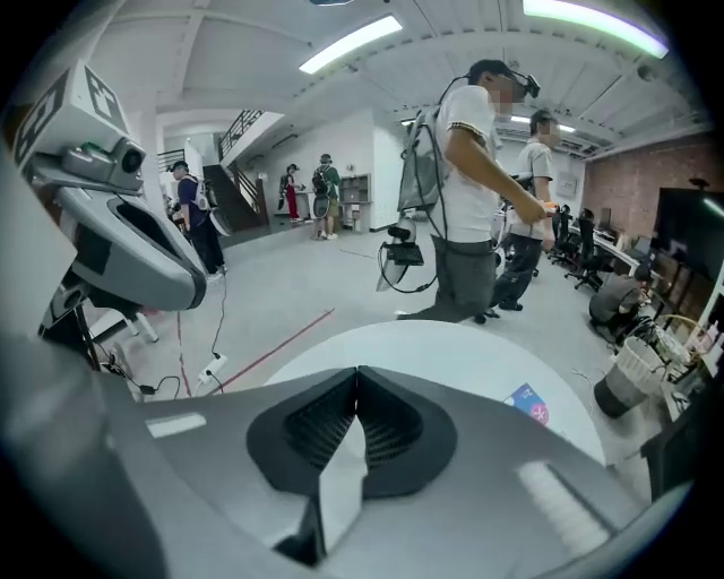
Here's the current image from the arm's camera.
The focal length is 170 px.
the spot at pixel [224, 307] or the spot at pixel [488, 250] in front: The spot at pixel [488, 250].
3D dist the spot at pixel [224, 307] to the spot at pixel [488, 250]: 1.99 meters.
sensor-to-spot at pixel [377, 266] distance: 2.07 meters.
the spot at pixel [251, 258] z distance from camera: 2.55 meters.
the spot at pixel [393, 170] camera depth: 3.36 meters.
